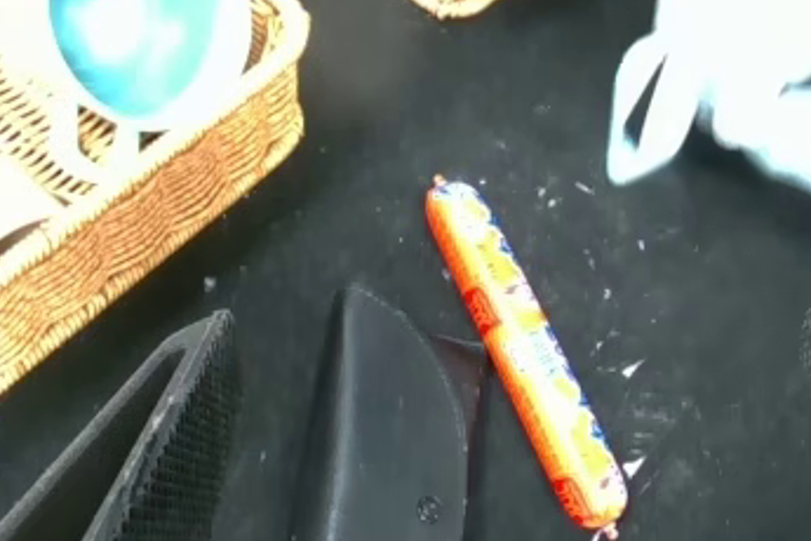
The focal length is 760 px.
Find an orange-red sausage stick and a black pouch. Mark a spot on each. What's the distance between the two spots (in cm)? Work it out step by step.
Orange-red sausage stick: pixel (523, 379), depth: about 31.7 cm
Black pouch: pixel (358, 521), depth: about 26.8 cm
Difference across the image: about 7.9 cm
Depth difference = 31.7 - 26.8 = 4.9 cm
Distance = sqrt(difference across the image^2 + depth difference^2) = sqrt(7.9^2 + 4.9^2) = 9.3 cm
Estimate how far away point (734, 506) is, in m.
0.335
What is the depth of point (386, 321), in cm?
29.6
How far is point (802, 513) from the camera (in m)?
0.339
